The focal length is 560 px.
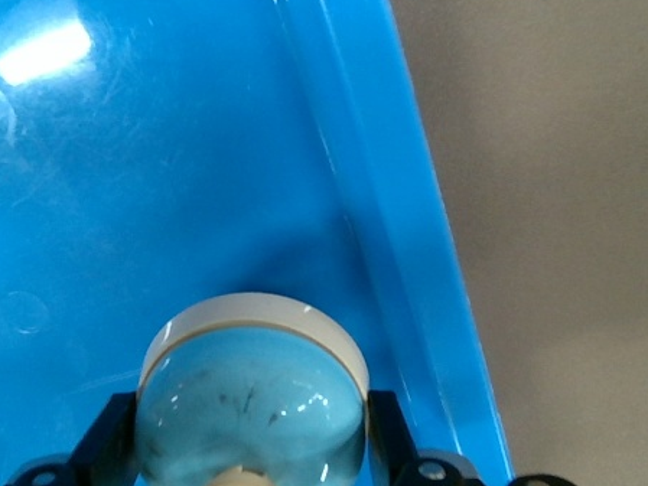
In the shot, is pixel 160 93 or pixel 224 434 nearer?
pixel 224 434

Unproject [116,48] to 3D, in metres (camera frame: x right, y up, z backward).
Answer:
(-0.056, 0.053, -0.146)

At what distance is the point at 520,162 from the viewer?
16.0cm

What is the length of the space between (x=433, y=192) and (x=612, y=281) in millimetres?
80

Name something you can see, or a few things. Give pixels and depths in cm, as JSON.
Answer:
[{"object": "light blue bell", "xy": [250, 418], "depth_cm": 12.4}, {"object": "tray floor", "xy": [41, 152], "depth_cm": 15.9}]

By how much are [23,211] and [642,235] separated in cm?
18.7

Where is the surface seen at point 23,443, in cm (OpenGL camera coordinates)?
(-11.4, -7.6, -20.8)

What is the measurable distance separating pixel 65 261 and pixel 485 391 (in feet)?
0.433

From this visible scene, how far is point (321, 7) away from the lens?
11.5 centimetres

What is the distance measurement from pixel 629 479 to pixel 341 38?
0.622ft

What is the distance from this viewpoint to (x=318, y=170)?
15.9 centimetres

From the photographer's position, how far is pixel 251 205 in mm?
164

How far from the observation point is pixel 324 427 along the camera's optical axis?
0.129 metres

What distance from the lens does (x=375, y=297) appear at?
17.7cm

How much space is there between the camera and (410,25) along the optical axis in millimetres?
145

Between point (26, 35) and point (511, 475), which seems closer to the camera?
point (26, 35)

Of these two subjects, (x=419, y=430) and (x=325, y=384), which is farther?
(x=419, y=430)

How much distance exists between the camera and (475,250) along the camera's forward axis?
0.565ft
